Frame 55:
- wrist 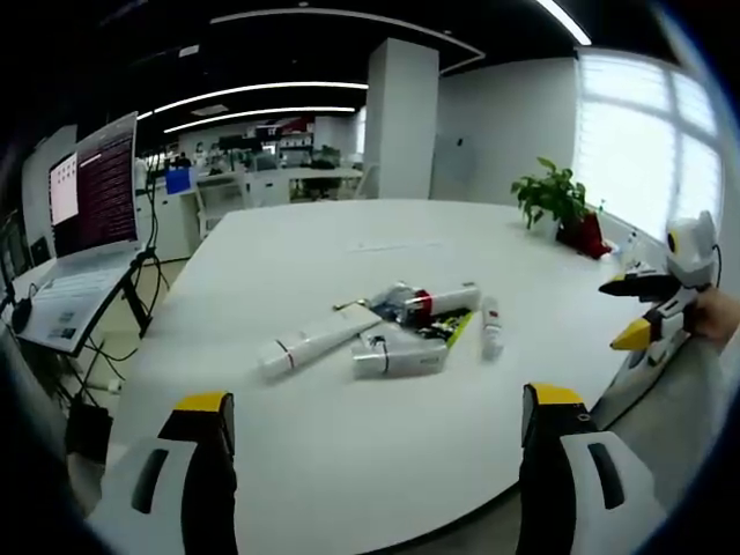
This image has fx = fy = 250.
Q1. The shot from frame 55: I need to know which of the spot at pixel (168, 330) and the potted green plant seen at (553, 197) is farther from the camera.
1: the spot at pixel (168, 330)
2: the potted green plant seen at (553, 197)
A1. 2

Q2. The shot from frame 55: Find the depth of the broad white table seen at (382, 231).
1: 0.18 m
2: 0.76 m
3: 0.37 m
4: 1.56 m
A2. 2

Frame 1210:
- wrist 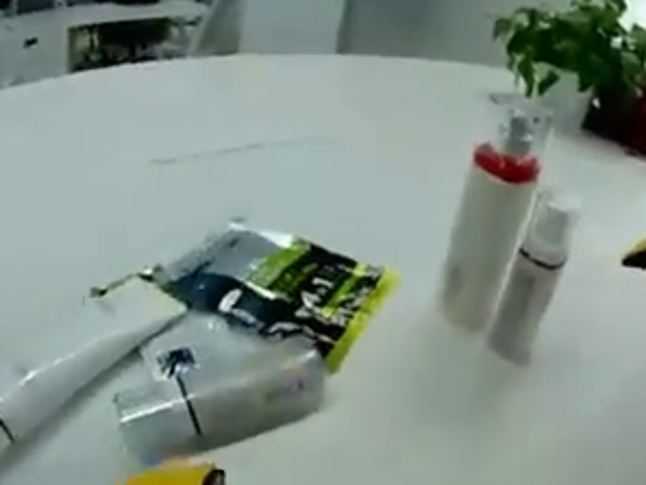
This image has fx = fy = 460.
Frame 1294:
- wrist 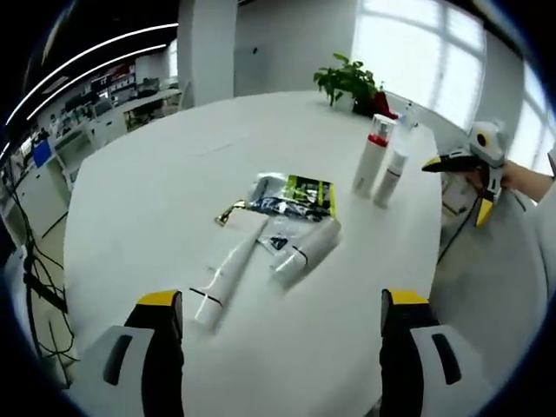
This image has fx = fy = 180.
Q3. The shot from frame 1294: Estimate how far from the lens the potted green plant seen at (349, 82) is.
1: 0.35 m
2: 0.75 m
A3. 2

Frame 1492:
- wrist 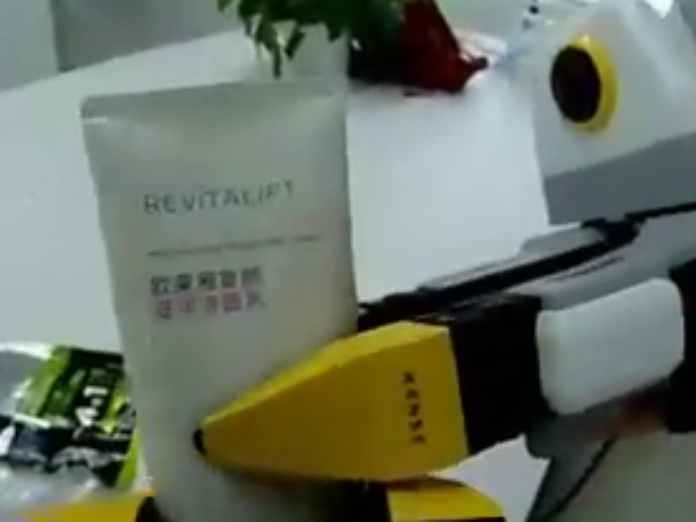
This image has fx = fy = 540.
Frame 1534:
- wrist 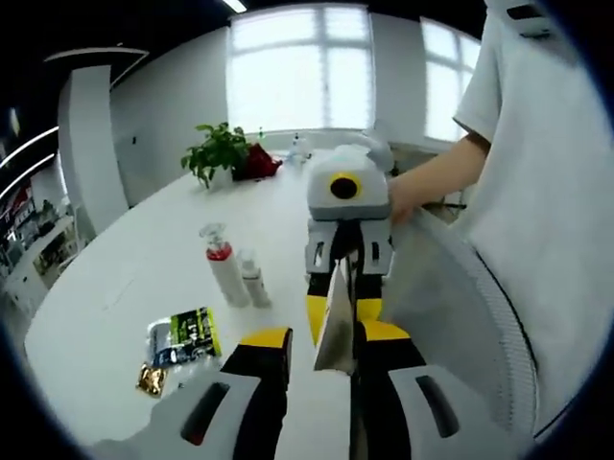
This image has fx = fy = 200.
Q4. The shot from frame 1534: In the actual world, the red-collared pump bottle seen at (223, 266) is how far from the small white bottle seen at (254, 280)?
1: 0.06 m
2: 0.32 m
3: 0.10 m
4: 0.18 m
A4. 1

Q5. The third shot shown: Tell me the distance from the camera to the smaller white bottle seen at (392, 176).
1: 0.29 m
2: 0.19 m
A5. 1

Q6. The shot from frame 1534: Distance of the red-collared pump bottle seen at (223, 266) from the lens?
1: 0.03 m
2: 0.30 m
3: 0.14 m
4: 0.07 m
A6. 2

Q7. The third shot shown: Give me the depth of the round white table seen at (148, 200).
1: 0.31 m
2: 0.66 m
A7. 1

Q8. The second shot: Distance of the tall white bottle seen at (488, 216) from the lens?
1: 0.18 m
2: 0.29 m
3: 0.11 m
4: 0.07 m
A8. 2

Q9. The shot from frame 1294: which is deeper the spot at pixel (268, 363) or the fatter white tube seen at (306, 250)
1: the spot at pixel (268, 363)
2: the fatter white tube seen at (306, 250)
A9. 2

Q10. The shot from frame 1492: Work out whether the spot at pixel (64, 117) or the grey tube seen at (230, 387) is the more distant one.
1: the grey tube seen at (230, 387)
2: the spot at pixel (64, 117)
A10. 2

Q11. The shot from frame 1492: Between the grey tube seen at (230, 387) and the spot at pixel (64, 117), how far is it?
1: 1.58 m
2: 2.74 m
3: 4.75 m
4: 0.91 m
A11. 4

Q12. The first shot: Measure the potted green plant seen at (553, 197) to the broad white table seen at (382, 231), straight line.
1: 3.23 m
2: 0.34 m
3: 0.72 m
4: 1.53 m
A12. 3

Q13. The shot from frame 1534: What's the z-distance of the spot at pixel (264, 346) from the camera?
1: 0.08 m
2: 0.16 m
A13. 1

